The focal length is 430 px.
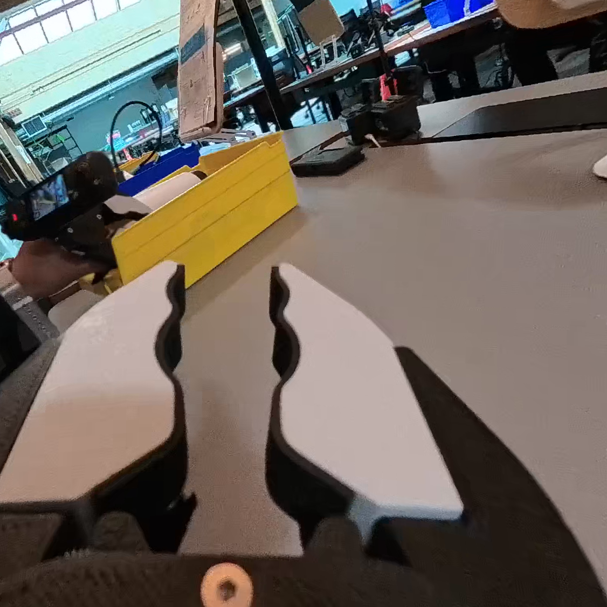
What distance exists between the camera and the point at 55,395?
0.074 metres

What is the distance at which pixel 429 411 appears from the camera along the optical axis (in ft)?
0.281

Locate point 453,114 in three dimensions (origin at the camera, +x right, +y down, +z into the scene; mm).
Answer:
(217, -290, 705)

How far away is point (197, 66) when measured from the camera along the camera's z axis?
123.4 centimetres

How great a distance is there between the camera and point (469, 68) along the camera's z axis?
2.361m

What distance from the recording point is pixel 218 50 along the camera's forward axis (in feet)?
3.717

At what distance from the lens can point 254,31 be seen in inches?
60.80

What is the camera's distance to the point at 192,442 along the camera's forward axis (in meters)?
0.279

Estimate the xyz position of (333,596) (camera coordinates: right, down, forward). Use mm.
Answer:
(3, 34, 53)

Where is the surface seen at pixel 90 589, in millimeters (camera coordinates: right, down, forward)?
(-25, 33, 48)

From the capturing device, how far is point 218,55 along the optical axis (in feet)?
3.727

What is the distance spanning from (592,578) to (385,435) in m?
0.030

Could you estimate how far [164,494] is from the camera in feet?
0.235
